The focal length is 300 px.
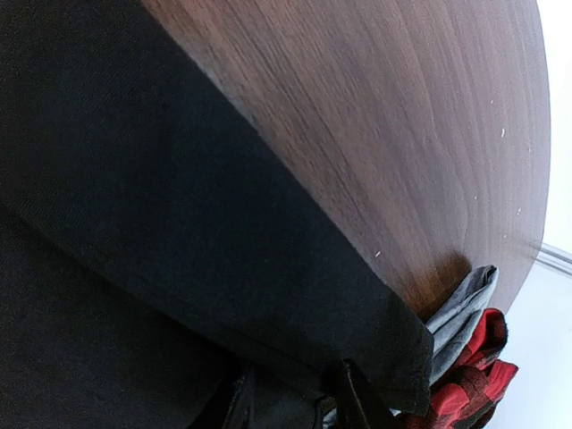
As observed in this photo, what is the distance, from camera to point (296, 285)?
0.095 metres

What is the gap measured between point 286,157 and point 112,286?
59 millimetres

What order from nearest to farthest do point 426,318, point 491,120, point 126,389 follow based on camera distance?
point 126,389 → point 491,120 → point 426,318

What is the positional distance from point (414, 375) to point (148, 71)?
0.550ft

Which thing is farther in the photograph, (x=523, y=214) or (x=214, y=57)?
(x=523, y=214)

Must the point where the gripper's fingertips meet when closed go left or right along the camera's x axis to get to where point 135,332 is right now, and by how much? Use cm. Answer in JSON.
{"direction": "left", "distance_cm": 4.4}

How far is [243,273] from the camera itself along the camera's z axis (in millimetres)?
84

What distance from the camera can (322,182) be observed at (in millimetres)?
95

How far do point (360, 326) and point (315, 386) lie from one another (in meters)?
0.031

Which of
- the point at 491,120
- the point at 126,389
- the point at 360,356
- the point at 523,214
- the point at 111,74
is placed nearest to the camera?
the point at 111,74

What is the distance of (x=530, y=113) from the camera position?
0.196m

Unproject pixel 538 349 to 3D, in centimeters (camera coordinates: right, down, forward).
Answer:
(38.6, 21.2, 32.8)

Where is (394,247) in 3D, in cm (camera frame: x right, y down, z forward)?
(4.6, 1.5, 12.7)

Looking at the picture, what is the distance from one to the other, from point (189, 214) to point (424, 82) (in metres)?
0.103

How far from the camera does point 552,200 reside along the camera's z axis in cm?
34.2

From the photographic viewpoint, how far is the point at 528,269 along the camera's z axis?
1.177 feet

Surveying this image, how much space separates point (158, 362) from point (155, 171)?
5.7 centimetres

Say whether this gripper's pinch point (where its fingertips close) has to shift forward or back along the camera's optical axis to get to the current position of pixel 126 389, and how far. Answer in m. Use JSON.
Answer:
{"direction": "back", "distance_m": 0.019}

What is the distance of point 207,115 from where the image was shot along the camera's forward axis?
0.222 feet

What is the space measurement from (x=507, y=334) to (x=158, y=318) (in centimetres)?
19.6

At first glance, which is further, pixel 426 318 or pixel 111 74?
pixel 426 318

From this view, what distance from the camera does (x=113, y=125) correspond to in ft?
0.182

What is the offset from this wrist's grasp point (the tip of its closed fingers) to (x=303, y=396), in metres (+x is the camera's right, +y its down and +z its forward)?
(0.004, 0.027, 0.026)

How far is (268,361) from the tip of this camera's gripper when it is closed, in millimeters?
10

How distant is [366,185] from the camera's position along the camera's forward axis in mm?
107

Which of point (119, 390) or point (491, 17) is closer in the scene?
point (119, 390)

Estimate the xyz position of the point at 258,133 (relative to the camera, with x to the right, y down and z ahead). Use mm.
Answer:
(-8, -21, 78)
